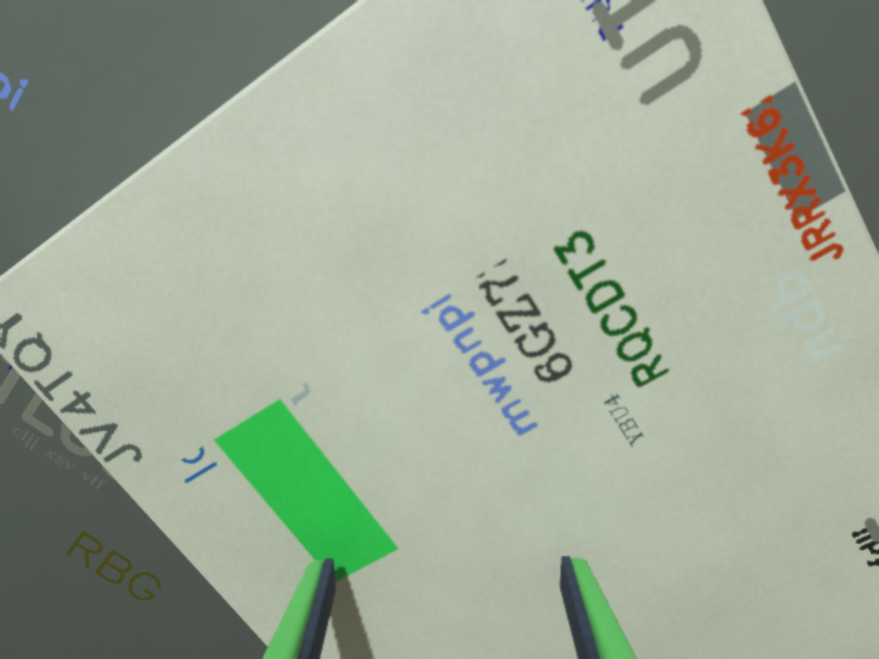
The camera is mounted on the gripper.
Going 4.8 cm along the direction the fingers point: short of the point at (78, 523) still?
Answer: No
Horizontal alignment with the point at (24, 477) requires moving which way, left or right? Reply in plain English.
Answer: Relative to my fingers, the point at (24, 477) is on my left.
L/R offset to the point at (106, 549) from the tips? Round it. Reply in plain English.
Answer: To line the gripper up with the point at (106, 549), it needs to move 8 cm to the left.
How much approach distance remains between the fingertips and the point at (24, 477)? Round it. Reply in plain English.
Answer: The fingertips would draw level with the point at (24, 477) after a forward move of 3 cm.
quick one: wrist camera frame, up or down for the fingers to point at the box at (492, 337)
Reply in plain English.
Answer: In the wrist camera image, pointing straight at the box requires the gripper to move up.
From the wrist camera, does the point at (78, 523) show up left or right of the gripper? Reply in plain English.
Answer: To bring the tool in line with the point at (78, 523), nudge it left.
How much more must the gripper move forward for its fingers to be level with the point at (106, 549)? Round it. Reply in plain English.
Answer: Along the gripper's pointing direction, the point at (106, 549) lies ahead of the fingertips by 3 cm.
